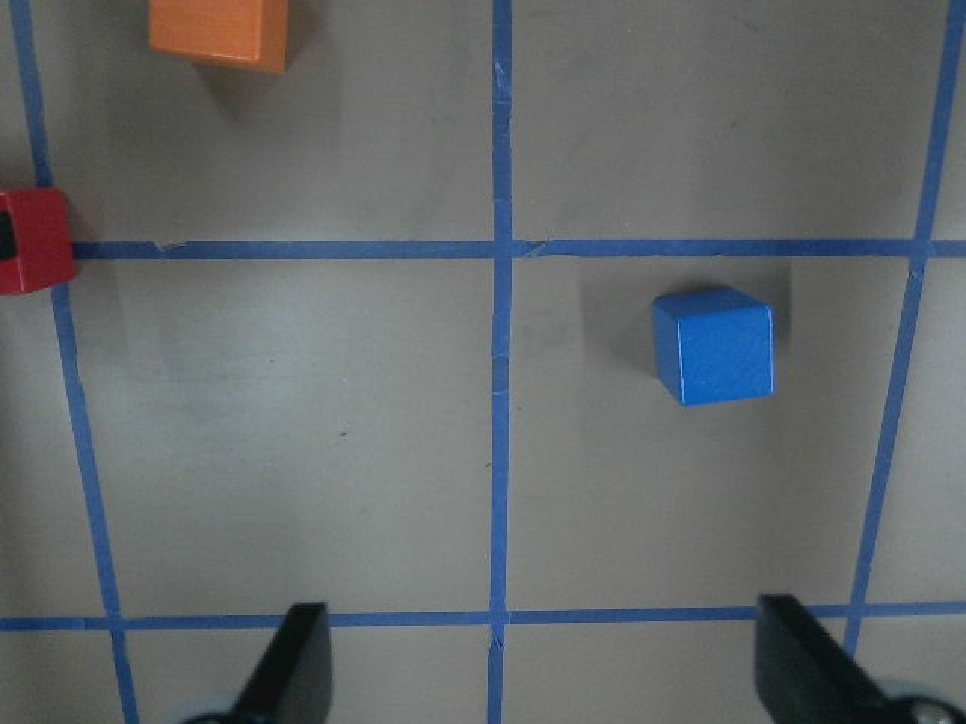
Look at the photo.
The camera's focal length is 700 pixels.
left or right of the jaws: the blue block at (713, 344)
Right
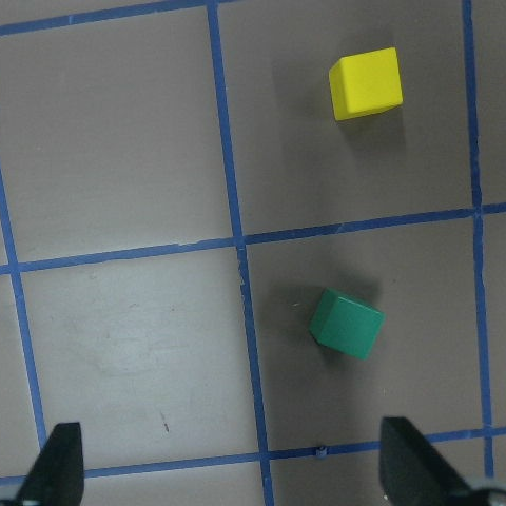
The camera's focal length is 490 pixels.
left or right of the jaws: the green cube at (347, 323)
Right
